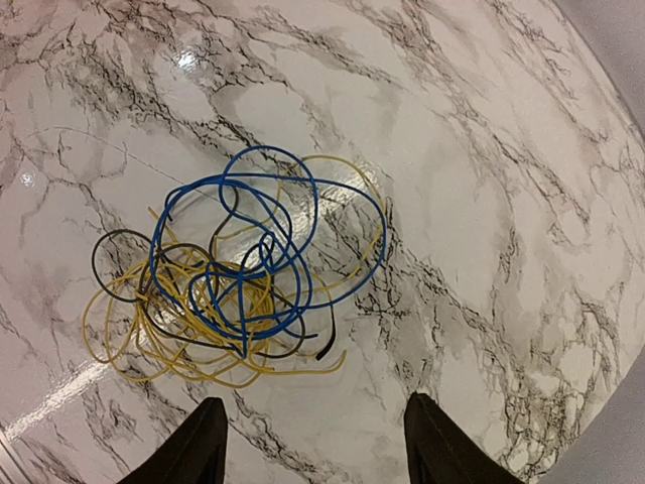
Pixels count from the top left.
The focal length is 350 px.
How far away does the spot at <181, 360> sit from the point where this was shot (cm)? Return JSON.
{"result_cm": 20.3}

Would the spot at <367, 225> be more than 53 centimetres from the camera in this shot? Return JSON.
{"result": false}

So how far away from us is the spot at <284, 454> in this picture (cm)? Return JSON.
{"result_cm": 20.4}

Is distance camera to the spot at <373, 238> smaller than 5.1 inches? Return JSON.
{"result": false}

